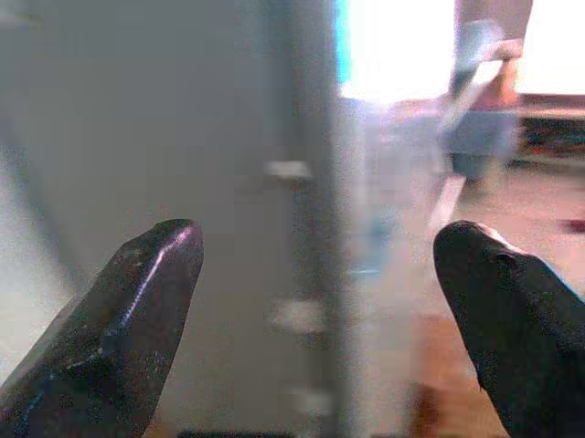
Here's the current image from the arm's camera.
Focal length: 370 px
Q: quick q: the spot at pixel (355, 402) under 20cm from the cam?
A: No.
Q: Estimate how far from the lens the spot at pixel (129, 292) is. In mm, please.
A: Around 65mm.
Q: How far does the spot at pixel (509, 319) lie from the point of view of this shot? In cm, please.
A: Around 6.9cm.
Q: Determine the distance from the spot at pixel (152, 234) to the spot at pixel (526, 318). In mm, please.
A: Around 76mm.
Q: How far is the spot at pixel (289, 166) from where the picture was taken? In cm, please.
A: Around 25.0cm.
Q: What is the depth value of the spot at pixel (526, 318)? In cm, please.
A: Around 6.4cm.
